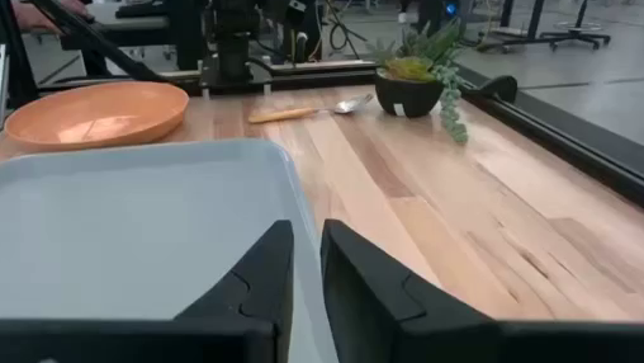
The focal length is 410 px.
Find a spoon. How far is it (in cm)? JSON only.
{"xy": [309, 109], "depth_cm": 63.2}
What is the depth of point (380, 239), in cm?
35.7
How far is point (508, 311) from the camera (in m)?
0.283
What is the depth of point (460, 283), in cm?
30.7
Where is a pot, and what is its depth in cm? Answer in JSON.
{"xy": [411, 86], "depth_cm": 57.1}
